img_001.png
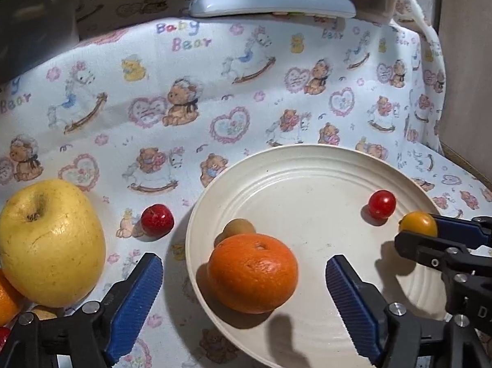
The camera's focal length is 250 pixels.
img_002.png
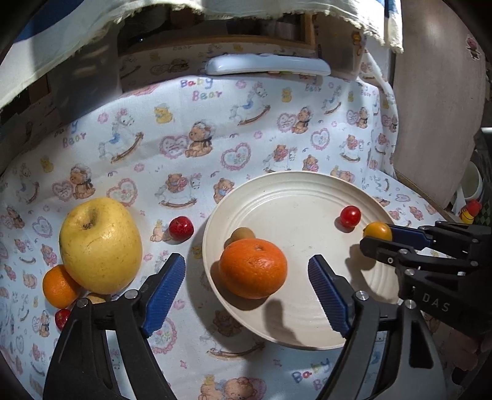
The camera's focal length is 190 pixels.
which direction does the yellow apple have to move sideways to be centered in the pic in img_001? right
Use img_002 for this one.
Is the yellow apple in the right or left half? left
